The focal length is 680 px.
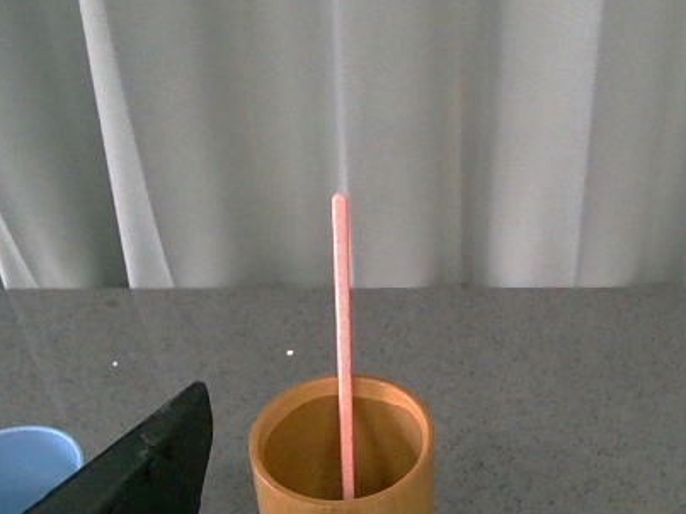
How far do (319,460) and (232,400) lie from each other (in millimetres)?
188

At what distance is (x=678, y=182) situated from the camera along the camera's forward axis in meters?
0.582

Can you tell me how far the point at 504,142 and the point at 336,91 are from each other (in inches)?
5.83

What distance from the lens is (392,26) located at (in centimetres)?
51.3

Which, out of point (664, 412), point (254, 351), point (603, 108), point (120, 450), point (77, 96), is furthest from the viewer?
point (77, 96)

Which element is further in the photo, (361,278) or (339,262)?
(361,278)

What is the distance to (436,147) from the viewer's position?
574mm

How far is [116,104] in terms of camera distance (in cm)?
55.9

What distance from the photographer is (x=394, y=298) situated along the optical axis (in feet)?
2.039

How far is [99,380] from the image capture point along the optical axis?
0.556m

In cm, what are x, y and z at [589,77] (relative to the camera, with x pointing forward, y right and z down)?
(50.9, 19.2, -14.0)

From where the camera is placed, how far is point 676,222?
1.975ft

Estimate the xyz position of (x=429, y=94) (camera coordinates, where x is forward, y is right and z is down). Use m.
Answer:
(0.547, 0.071, -0.132)

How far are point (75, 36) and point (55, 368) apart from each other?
0.273m

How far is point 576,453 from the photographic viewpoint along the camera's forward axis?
445mm

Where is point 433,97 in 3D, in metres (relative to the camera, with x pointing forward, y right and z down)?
(0.549, 0.074, -0.130)

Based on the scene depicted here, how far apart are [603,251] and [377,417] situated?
35.7 centimetres

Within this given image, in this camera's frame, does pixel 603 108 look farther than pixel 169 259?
No

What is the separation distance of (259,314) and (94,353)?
0.137 meters

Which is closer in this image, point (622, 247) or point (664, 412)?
point (664, 412)

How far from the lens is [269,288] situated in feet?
2.140

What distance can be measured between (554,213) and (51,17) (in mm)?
451

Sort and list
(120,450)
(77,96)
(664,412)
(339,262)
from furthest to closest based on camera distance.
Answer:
(77,96), (664,412), (339,262), (120,450)
